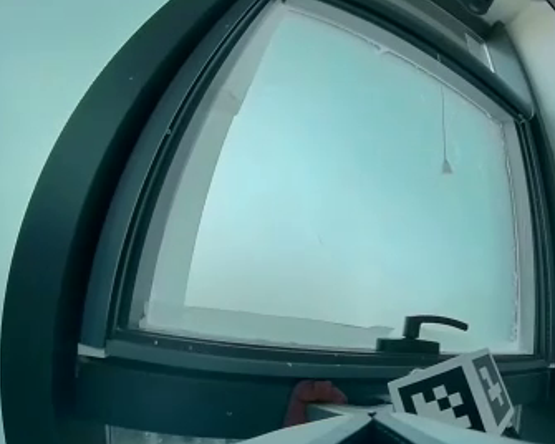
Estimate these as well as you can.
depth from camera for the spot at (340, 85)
~519 mm
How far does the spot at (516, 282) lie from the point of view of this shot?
~427 mm
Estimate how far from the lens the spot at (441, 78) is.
~596 mm
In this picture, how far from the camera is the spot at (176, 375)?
~238 mm
